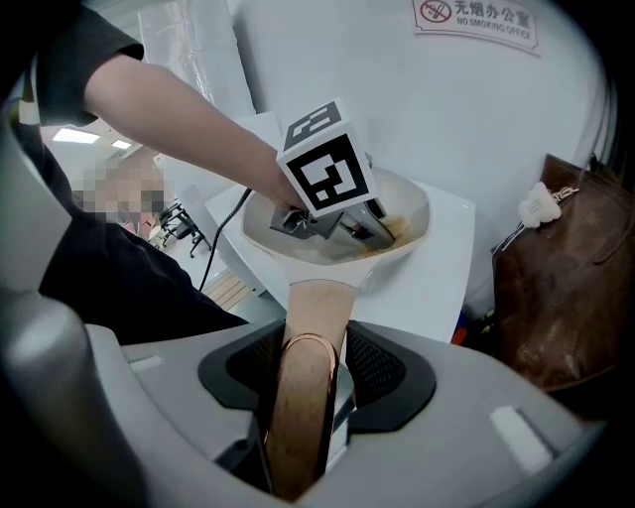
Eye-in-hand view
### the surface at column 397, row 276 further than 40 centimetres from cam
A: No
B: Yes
A

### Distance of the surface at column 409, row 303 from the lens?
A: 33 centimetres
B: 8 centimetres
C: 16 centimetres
C

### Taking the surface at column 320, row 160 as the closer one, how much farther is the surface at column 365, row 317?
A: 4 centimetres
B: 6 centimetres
B

